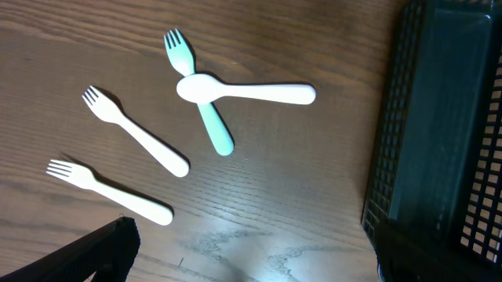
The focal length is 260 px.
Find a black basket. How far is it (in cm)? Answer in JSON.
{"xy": [434, 181], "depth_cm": 28.6}
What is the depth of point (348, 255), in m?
0.306
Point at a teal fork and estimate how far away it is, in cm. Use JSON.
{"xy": [180, 55], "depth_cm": 29.1}
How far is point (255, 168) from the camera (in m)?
0.304
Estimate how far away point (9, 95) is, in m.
0.314
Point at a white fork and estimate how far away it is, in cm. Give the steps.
Location: (102, 105)
Edges: (85, 93), (185, 174)
Size in the image = sqrt((185 - 85)^2 + (174 - 93)^2) = 129 px
Real size: about 15.8 cm
Depth = focal length * real size / size in the image = 260 * 15.8 / 129 = 31.8 cm
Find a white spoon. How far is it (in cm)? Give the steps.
Location: (201, 89)
Edges: (176, 88), (314, 90)
Size in the image = sqrt((314 - 176)^2 + (90 - 88)^2) = 138 px
Real size: about 15.9 cm
Depth = focal length * real size / size in the image = 260 * 15.9 / 138 = 30.0 cm
